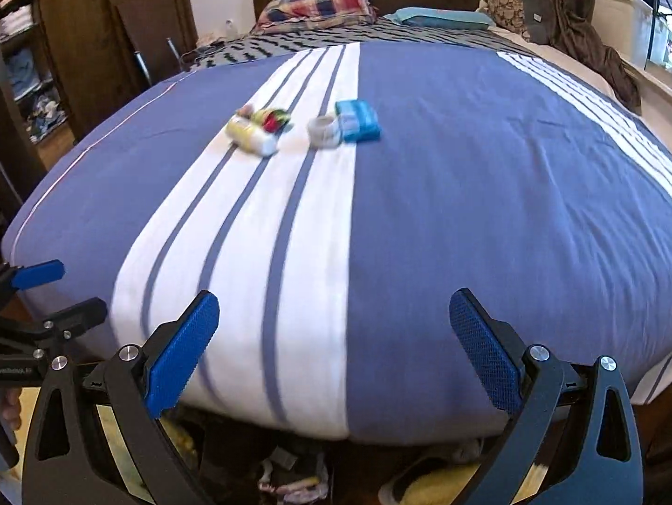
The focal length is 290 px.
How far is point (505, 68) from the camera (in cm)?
56.1
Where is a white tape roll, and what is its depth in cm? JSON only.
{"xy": [323, 129], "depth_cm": 28.8}
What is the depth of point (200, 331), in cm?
8.7
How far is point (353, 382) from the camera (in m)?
0.148
